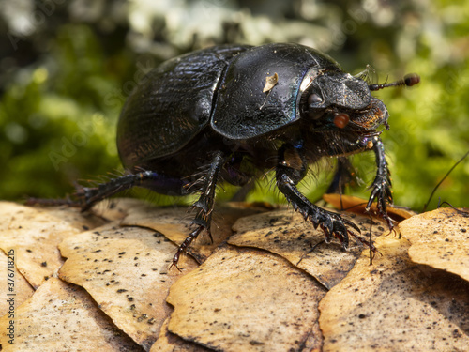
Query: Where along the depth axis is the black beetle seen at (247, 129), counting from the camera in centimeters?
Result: 3.8 cm
